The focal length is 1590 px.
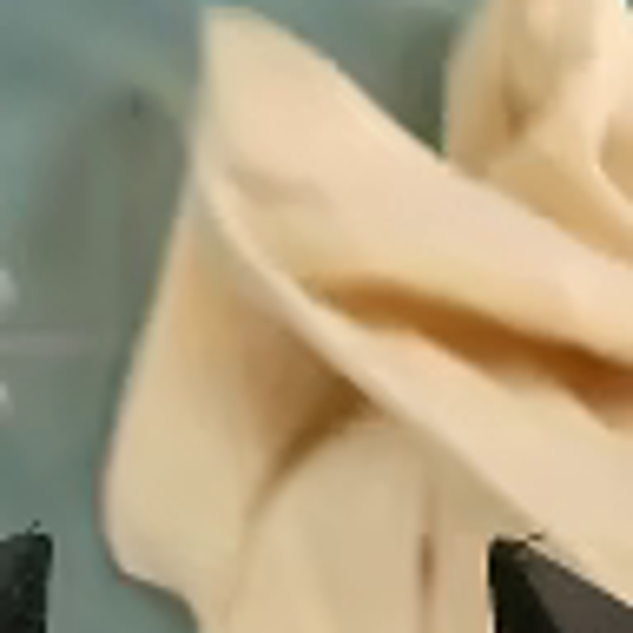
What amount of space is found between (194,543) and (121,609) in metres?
0.021

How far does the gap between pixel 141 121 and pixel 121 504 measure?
75 millimetres

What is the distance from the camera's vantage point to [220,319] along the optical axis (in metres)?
0.303

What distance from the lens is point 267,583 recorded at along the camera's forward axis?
310mm

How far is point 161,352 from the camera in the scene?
302 millimetres

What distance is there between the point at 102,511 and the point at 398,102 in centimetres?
11.1

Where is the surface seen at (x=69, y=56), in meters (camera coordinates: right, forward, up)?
(-0.047, 0.301, 0.049)

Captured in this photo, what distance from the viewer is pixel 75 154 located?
302 millimetres

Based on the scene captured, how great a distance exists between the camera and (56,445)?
302 millimetres

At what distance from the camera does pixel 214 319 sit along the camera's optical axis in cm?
30.3

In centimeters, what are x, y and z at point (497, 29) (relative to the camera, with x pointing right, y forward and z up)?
(4.0, 35.1, 6.3)

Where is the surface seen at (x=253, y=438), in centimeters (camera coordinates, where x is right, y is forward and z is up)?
(-1.2, 31.0, -2.4)

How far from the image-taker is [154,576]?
1.021 ft

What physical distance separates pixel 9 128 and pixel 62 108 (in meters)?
0.012

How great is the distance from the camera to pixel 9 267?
0.295 metres

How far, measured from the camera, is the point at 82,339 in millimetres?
305
